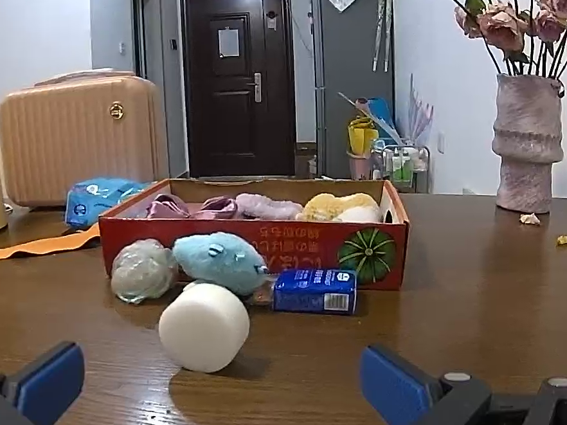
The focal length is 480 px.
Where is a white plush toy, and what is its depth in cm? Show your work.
Location: (202, 330)
Endpoints: (174, 360), (236, 296)
Size in pixels = sqrt((236 - 174)^2 + (360 - 296)^2) = 89 px
Physical size: about 6.5 cm
Distance = focal length * physical size / size in pixels = 480 * 6.5 / 89 = 35.1 cm
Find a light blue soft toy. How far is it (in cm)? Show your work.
Location: (220, 258)
Endpoints: (175, 243), (265, 274)
Size in pixels = sqrt((265 - 175)^2 + (274 - 243)^2) = 95 px
Physical size: about 8.9 cm
Distance = focal length * physical size / size in pixels = 480 * 8.9 / 95 = 45.0 cm
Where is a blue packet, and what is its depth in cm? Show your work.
Location: (299, 290)
Endpoints: (272, 291), (356, 291)
Size in pixels = 356 - 272 = 84 px
Physical size: about 7.5 cm
Distance = focal length * physical size / size in pixels = 480 * 7.5 / 84 = 42.9 cm
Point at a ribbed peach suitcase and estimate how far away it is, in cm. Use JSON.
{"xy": [74, 127], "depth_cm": 81.5}
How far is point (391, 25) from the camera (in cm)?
291.2
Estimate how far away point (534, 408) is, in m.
0.071
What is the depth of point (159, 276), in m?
0.462
